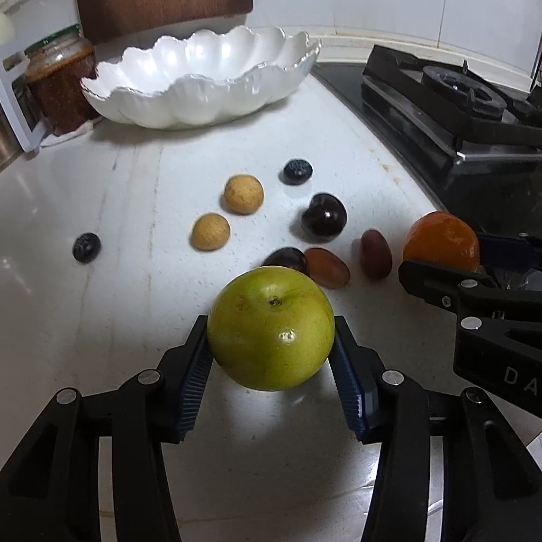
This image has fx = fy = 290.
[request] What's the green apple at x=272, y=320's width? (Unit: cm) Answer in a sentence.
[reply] The real width of the green apple at x=272, y=320 is roughly 4.3cm.
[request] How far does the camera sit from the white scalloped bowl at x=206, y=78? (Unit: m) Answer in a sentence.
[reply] Measured from the camera, the white scalloped bowl at x=206, y=78 is 0.192m away.
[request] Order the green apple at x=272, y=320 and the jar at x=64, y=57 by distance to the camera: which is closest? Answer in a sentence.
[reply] Of the two, the green apple at x=272, y=320 and the jar at x=64, y=57, the one nearest the camera is the green apple.
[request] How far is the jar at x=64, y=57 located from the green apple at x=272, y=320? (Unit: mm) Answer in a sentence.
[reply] The distance of the jar at x=64, y=57 from the green apple at x=272, y=320 is about 379mm.
